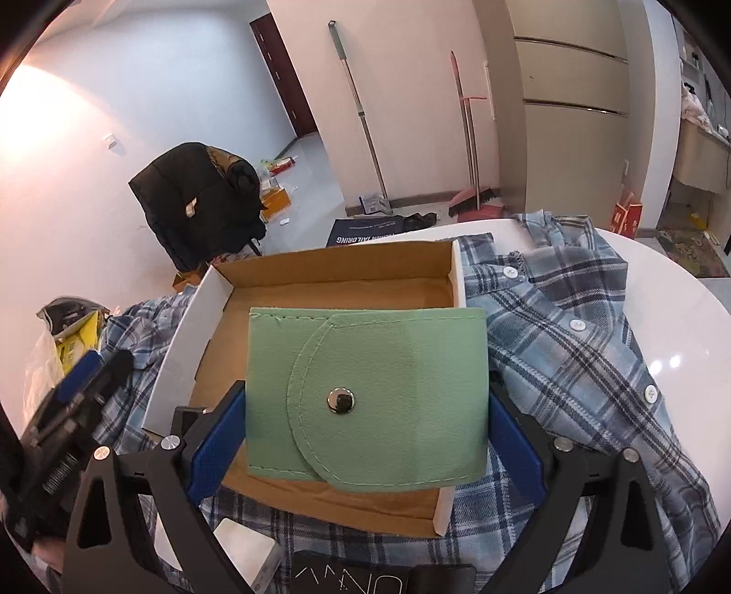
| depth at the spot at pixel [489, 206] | 135.0 cm |
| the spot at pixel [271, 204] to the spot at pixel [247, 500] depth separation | 187.3 cm |
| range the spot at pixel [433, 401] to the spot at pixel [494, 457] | 8.7 cm |
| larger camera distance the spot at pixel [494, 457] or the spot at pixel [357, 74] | the spot at pixel [357, 74] |
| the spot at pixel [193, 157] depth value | 102.3 cm |
